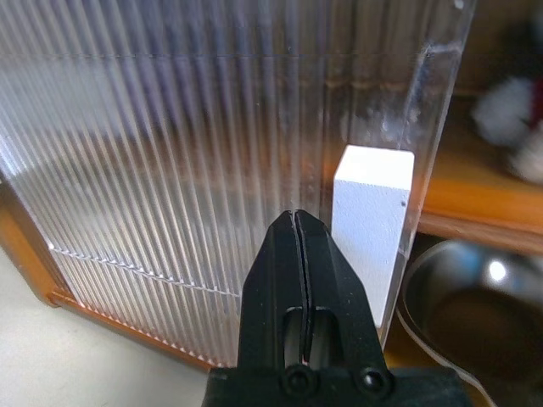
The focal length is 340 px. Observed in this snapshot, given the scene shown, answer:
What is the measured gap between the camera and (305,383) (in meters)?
0.060

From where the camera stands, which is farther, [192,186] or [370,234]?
[192,186]

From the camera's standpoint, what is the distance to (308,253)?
3.31 inches

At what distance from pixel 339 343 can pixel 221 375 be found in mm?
23

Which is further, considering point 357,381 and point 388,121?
point 388,121

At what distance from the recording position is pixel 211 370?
0.062 metres

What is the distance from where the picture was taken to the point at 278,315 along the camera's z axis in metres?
0.069

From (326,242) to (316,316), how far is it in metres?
0.026

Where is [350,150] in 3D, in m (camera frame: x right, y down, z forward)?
(0.028, -0.018, 0.112)

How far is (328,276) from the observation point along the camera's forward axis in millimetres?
77

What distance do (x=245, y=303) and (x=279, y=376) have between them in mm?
18

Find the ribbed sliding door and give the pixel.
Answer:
[170,128]

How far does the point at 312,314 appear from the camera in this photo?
71mm

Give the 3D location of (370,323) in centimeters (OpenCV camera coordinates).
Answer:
(2.1, 2.5, 6.8)

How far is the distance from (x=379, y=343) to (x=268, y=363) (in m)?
0.023

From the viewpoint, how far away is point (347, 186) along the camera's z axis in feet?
0.321

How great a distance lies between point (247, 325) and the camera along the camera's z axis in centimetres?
6.9
